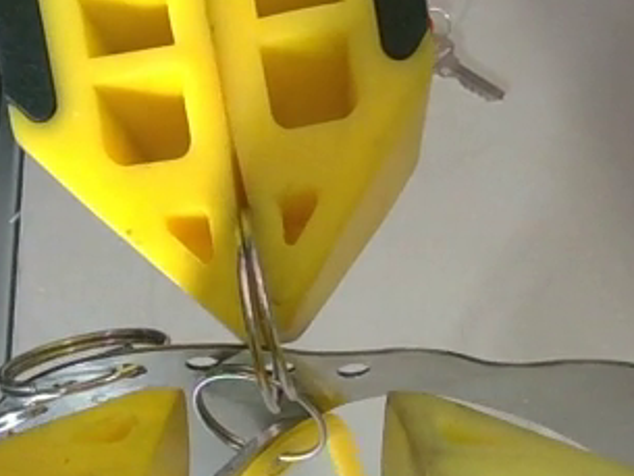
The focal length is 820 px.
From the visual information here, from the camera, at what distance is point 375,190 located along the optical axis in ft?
0.321

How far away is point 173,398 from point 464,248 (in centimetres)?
24.8

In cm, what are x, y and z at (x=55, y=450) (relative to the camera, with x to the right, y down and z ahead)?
(-2.4, 1.9, 7.7)

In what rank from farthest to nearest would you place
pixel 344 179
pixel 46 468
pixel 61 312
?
pixel 61 312 → pixel 344 179 → pixel 46 468

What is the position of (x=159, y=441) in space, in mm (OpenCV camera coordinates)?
(-15, 19, 80)

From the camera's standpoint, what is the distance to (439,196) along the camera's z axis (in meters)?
0.339

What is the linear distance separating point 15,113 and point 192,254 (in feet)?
0.088

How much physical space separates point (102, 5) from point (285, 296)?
41 millimetres

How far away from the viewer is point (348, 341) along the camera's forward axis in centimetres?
30.6

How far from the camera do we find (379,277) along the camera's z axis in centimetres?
32.0

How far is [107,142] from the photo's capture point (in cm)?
9.5

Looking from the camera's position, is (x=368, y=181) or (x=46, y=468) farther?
(x=368, y=181)

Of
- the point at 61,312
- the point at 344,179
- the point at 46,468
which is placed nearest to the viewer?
the point at 46,468

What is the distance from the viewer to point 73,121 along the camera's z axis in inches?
3.69

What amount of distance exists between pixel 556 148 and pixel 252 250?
0.282m

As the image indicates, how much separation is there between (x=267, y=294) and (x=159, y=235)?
0.014 m

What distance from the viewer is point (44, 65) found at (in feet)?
0.306

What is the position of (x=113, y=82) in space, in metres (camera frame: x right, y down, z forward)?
(-0.024, -0.018, 0.093)

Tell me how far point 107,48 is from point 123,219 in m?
0.022

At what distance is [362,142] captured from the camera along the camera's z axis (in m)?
0.095

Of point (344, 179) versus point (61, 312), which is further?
point (61, 312)

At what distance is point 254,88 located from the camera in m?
0.094
